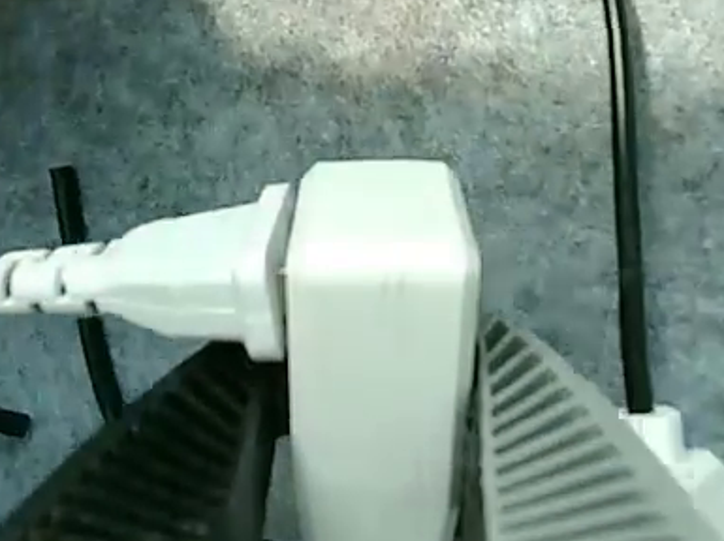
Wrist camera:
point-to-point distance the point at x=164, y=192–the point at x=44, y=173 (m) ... 0.033
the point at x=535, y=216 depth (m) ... 0.137
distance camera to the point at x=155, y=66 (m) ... 0.168
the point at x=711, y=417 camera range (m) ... 0.128
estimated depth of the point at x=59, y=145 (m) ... 0.180
